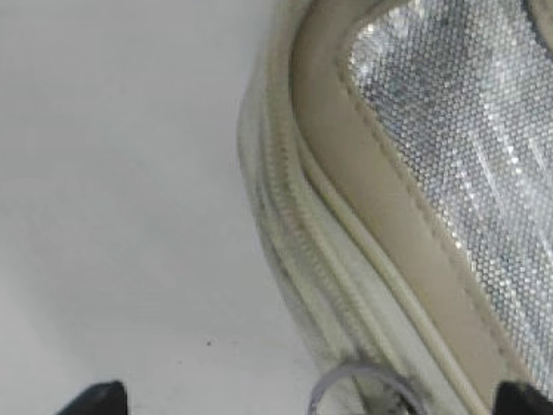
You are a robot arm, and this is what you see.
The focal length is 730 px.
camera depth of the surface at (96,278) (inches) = 11.9
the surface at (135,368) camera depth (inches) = 11.7
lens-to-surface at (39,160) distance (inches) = 12.2
